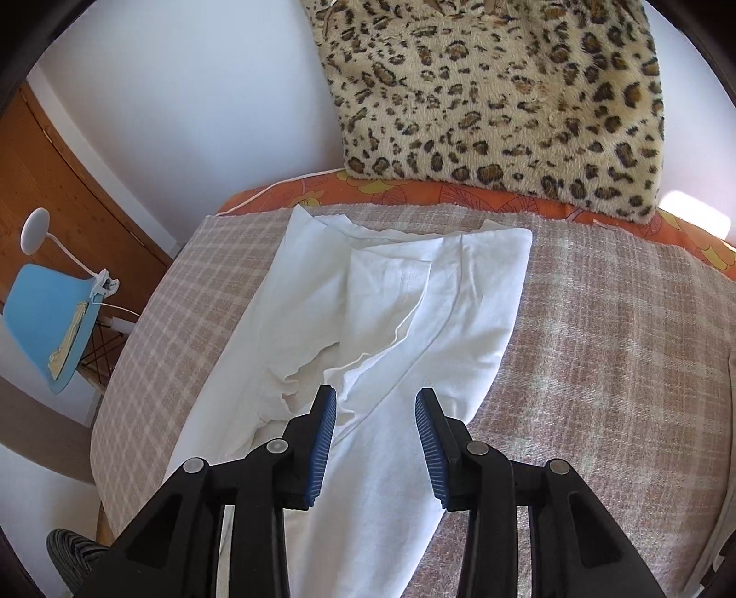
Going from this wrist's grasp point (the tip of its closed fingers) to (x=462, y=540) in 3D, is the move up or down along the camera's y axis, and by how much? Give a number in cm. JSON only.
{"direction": "down", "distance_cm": 7.0}

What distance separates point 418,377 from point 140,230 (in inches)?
69.10

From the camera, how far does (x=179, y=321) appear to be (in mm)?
296

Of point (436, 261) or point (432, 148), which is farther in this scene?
point (432, 148)

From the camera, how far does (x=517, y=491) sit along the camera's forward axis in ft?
0.20

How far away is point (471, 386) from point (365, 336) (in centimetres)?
7.4

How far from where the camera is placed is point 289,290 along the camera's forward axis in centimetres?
23.8

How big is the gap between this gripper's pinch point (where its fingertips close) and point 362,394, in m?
0.03

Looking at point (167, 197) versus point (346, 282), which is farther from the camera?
point (167, 197)

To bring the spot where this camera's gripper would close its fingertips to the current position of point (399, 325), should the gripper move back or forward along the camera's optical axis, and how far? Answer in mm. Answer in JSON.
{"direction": "forward", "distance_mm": 50}

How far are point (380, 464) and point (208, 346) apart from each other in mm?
205

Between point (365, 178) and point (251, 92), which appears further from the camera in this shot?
point (251, 92)

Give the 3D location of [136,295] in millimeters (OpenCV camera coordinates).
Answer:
(-1288, -130, 1162)

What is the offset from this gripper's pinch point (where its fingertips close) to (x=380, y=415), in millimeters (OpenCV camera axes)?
(4, 16, 20)

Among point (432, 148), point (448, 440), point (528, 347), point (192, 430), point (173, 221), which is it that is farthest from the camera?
point (173, 221)

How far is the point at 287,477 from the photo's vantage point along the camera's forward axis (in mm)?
70

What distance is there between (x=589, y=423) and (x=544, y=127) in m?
0.23

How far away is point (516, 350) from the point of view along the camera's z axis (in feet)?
0.48

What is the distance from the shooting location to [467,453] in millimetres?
73

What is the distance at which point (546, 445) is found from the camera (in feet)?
0.36

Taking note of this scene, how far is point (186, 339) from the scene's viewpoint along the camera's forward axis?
0.875 ft

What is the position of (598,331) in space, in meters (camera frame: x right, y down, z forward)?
(0.137, 0.007, 0.129)

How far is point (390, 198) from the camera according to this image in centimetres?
28.2

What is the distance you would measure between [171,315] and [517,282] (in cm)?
39.6

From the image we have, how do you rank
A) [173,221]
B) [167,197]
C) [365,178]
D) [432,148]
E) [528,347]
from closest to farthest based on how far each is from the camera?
[528,347]
[432,148]
[365,178]
[167,197]
[173,221]

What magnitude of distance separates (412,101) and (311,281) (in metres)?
0.21

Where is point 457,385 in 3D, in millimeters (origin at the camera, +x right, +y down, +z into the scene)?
(48, 36, 146)
